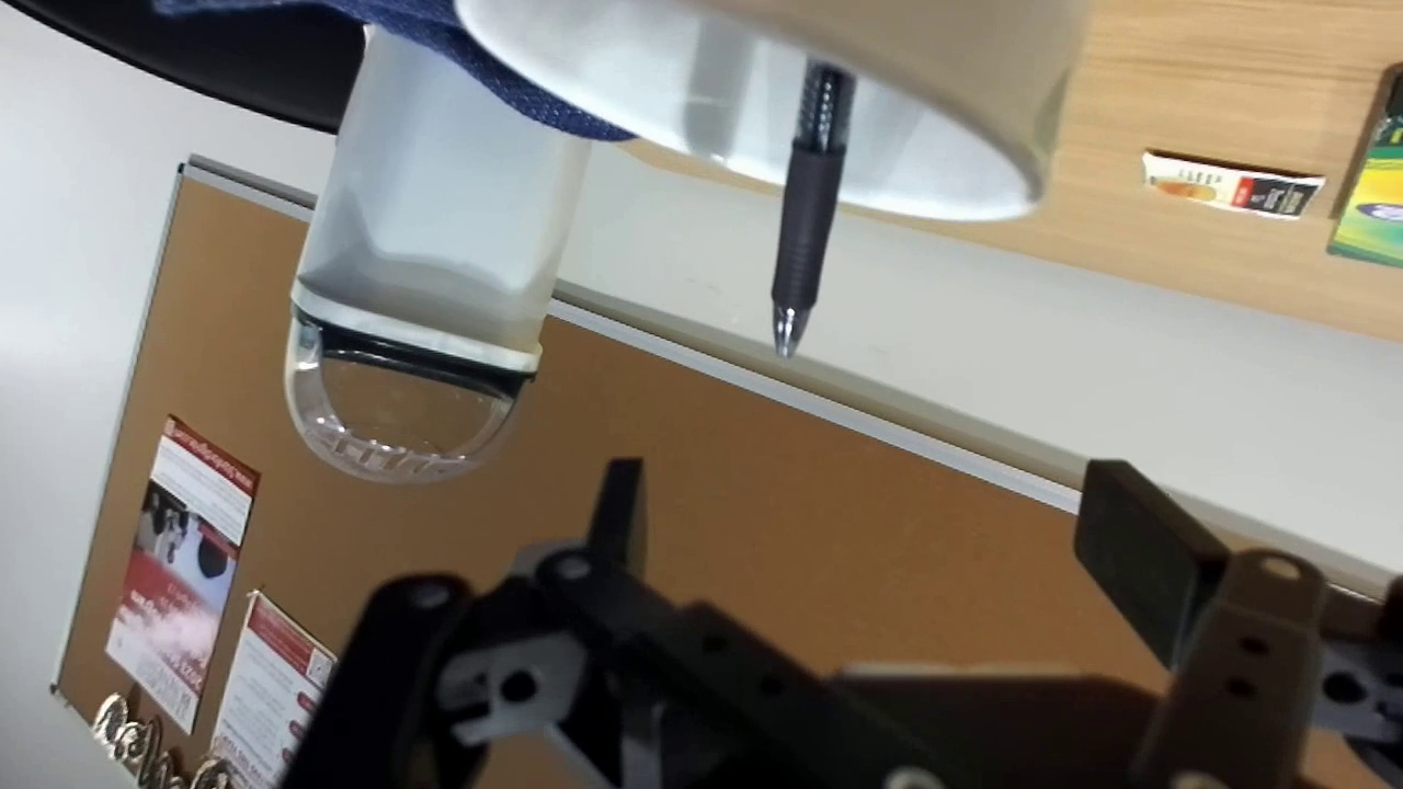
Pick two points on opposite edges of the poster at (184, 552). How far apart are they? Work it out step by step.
Actual size ~ 42.0 cm
Endpoints: (147, 692), (213, 446)
Size in the image = sqrt((213 - 147)**2 + (692 - 446)**2) = 255 px
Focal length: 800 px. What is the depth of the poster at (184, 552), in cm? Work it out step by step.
Depth = focal length * actual size / size in the image = 800 * 42.0 / 255 = 131.8 cm
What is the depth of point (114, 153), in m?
1.43
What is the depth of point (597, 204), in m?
0.93
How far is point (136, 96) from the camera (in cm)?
140.5
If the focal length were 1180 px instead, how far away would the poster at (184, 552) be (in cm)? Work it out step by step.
Depth = focal length * actual size / size in the image = 1180 * 42.0 / 255 = 194.4 cm
